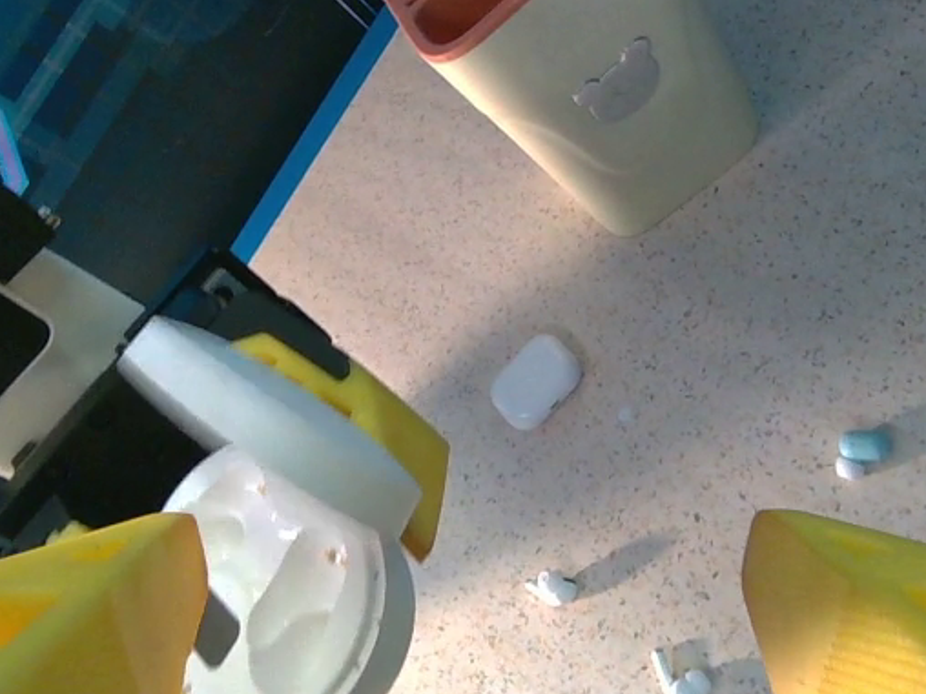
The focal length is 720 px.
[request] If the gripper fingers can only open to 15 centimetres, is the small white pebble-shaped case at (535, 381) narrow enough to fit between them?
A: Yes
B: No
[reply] A
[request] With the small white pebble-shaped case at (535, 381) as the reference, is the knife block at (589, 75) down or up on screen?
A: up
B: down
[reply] A
